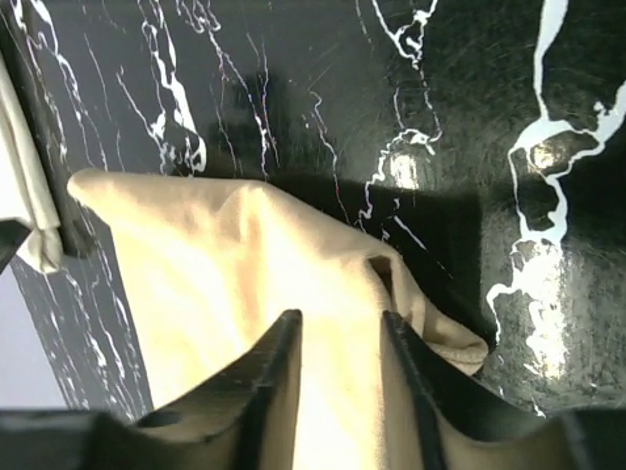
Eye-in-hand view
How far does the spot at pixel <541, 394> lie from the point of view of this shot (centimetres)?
17.4
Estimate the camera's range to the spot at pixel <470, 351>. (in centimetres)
17.9
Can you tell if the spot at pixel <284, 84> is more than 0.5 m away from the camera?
no
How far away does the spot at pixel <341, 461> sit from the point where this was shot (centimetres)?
20.5
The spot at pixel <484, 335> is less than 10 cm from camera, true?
no
